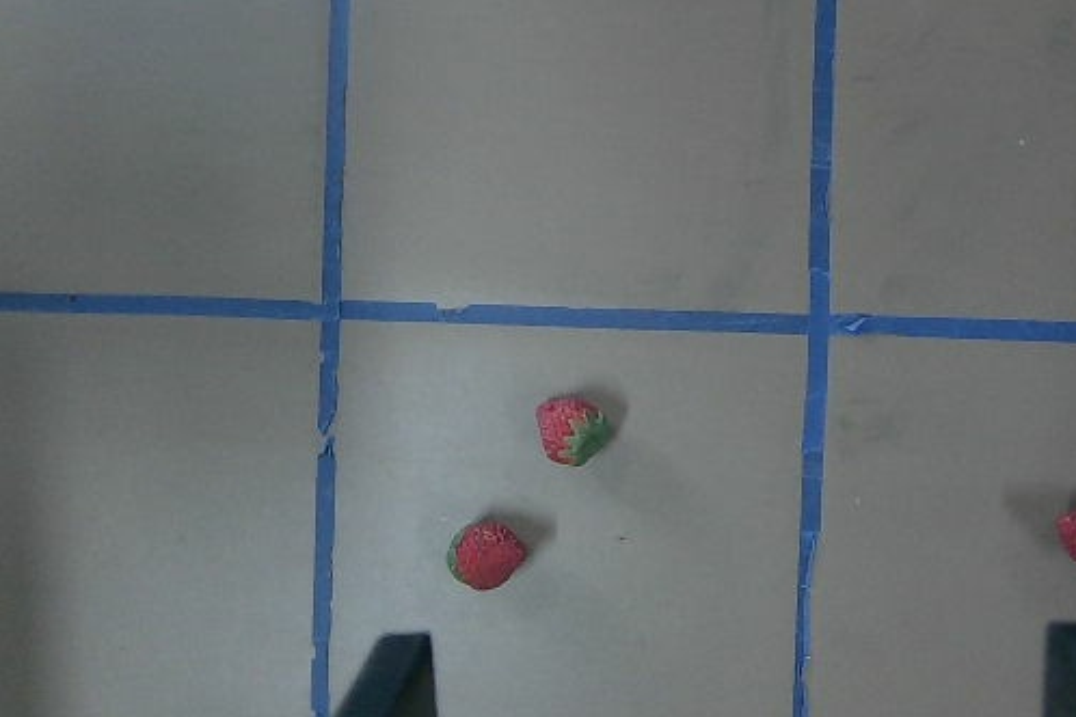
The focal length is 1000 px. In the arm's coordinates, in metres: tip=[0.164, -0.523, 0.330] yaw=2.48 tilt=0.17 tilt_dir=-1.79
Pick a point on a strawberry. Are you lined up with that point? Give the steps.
Strawberry: pixel (575, 428)
Where the gripper would land: (740, 438)
Offset right in the image: about -0.077 m
Offset up in the image: about 0.009 m
Image right, in the arm's axes = (cos(yaw), sin(yaw)) = (cos(2.48), sin(2.48)) = (-0.789, 0.614)
Image up, in the arm's axes = (-sin(yaw), cos(yaw)) = (-0.614, -0.789)
Move = offset right * image right + offset up * image up = -0.077 * (-0.789, 0.614) + 0.009 * (-0.614, -0.789) = (0.055, -0.054) m
Goal = tip + move = (0.164, -0.523) + (0.055, -0.054) = (0.219, -0.577) m
Length of the move = sqrt(0.055^2 + (-0.054)^2) = 0.077 m
Lined up (within 0.02 m)? 0.077 >= 0.02, so no
